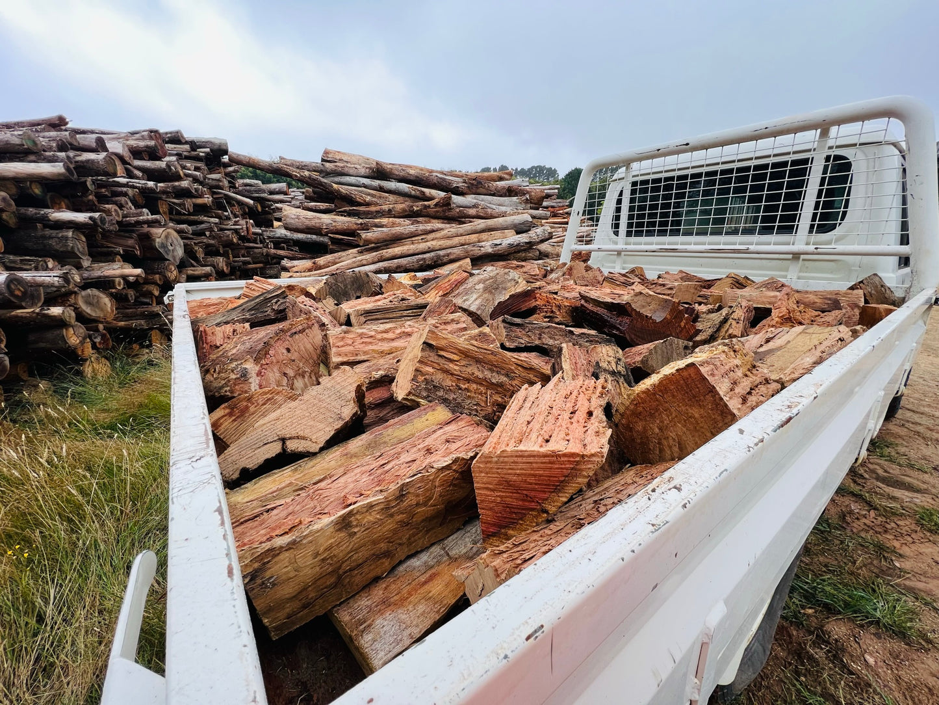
**Question:** Quick sanity check: the point at (709, 602) more than 1.1 feet out from the camera? Return a boolean.
**Answer:** True

**Question:** is the window glass at (736, 199) more distant from the lens than the point at (448, 352)
Return a boolean.
**Answer:** True

**Question:** is the point at (937, 269) nearer to camera compared to the wire mesh panel at (757, 202)
Return a boolean.
**Answer:** True

**Question:** At what distance from the camera does the point at (624, 212) appear?
**Answer:** 9.8 feet

**Question:** What distance is there between the point at (448, 352) and the wire mesh panel at (757, 202)?
**Answer:** 6.4 feet

